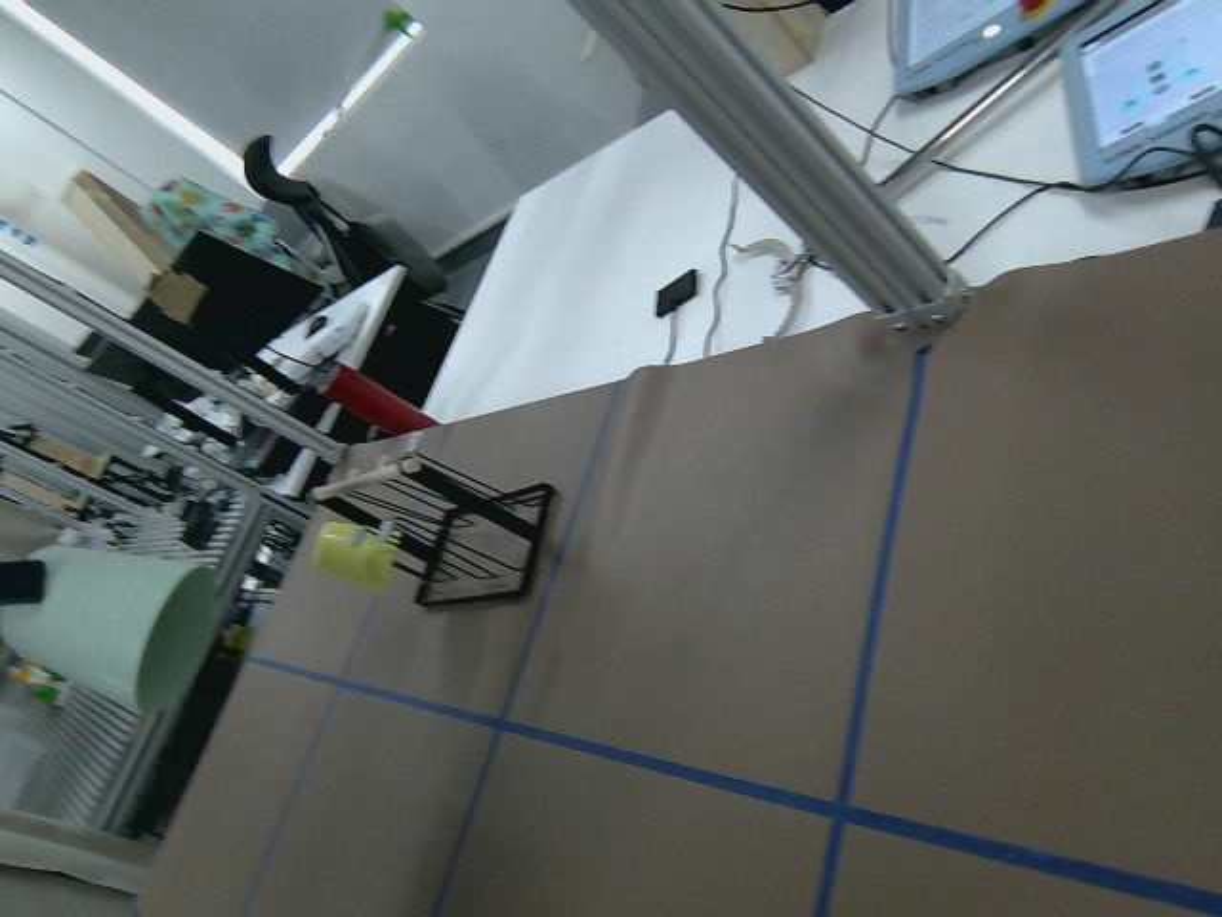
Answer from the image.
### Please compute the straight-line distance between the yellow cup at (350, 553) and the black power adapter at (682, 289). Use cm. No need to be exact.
Approximately 50cm

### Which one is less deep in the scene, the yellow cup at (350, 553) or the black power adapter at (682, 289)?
The yellow cup

